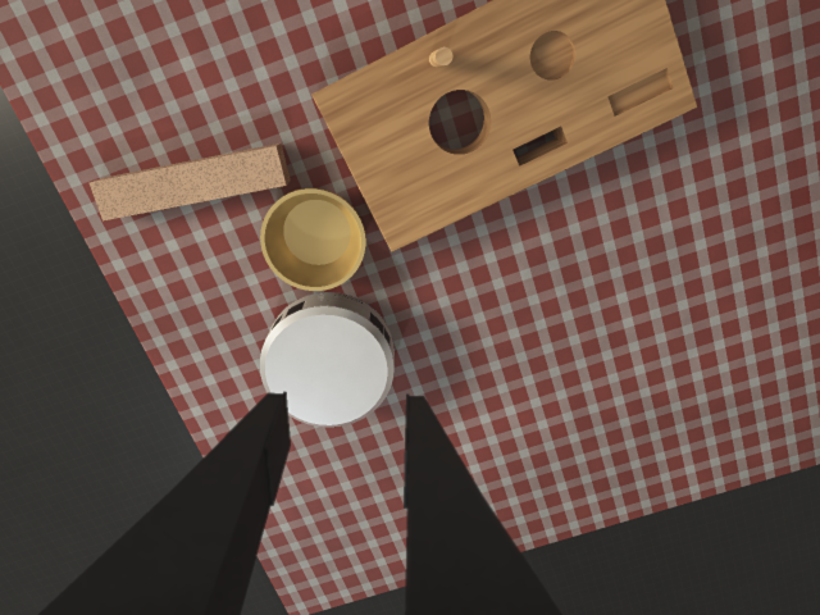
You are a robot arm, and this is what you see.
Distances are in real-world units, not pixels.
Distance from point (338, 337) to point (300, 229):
72 millimetres
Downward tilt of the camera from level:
70 degrees
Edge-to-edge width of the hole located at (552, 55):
25 millimetres
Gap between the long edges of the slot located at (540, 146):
10 millimetres
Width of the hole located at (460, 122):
35 millimetres
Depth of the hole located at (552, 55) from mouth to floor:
6 millimetres
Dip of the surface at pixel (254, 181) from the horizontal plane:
0 degrees
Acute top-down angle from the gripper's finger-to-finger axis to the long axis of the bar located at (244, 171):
12 degrees
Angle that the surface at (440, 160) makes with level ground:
0 degrees
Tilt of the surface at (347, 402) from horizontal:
0 degrees
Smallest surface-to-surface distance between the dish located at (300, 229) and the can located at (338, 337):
8 millimetres
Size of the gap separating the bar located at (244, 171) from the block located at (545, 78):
33 millimetres
